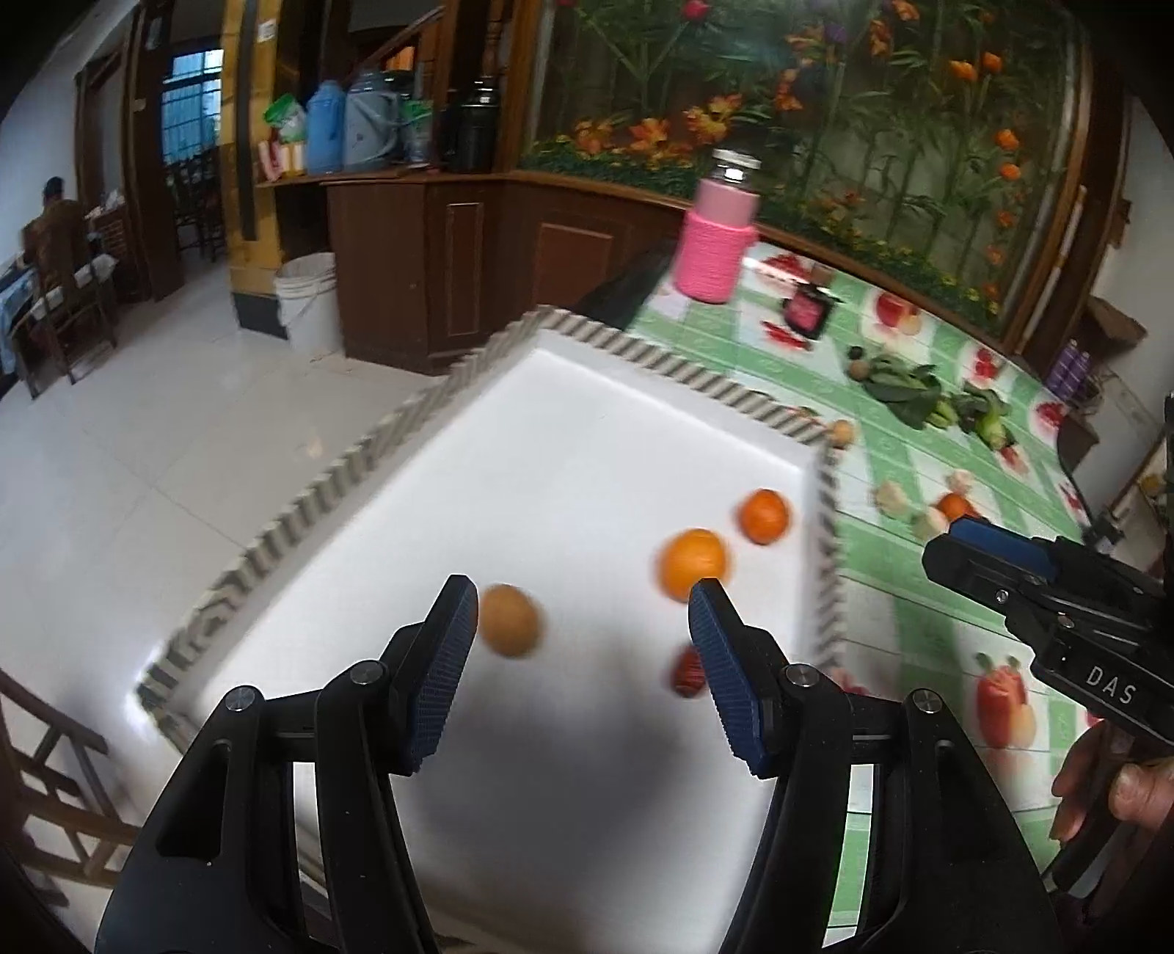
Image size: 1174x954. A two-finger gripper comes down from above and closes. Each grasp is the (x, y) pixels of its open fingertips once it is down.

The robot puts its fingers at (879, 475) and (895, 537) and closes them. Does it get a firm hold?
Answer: Yes

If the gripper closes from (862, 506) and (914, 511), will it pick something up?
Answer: No

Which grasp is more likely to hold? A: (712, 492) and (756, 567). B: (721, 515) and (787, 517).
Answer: B

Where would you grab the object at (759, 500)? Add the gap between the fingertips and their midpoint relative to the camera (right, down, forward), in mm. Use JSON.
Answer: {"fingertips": [[746, 488], [772, 568]], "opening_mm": 57, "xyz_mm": [100, 26, 240]}

